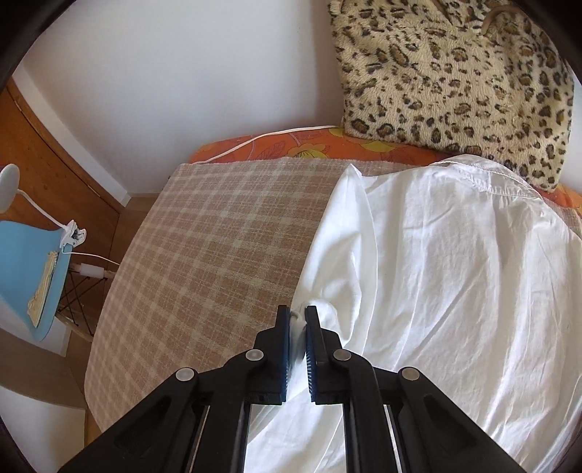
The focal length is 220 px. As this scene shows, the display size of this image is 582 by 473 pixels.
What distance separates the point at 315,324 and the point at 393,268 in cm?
11.3

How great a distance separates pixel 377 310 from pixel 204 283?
0.186 m

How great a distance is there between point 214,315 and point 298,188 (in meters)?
0.175

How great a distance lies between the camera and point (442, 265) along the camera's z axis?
163 mm

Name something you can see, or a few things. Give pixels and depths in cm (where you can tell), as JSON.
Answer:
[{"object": "blue chair", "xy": [26, 269]}, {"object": "leopard-print cushion", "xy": [454, 73]}, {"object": "white shirt", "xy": [454, 273], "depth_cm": 15.5}, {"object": "orange flowered sheet", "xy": [291, 142], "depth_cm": 33.2}, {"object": "blanket", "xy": [218, 262], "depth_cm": 25.0}]

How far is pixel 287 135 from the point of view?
1.132ft

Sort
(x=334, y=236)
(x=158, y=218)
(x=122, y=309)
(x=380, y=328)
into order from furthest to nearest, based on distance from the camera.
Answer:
(x=158, y=218) > (x=122, y=309) > (x=380, y=328) > (x=334, y=236)

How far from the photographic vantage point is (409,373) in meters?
0.062

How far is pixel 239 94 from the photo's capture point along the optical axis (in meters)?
0.390

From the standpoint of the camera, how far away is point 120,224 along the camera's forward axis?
1.152 meters

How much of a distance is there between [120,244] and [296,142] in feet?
4.216

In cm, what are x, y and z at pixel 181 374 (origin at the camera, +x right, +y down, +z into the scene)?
(-3.8, 4.1, 6.0)

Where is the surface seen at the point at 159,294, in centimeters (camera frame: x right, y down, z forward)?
(-18.1, 5.7, 26.0)

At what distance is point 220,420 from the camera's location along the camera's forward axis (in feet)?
0.146

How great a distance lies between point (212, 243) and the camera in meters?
0.269

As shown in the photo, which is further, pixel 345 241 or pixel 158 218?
pixel 158 218

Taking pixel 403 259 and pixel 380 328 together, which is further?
pixel 403 259

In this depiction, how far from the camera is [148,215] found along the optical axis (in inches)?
14.87
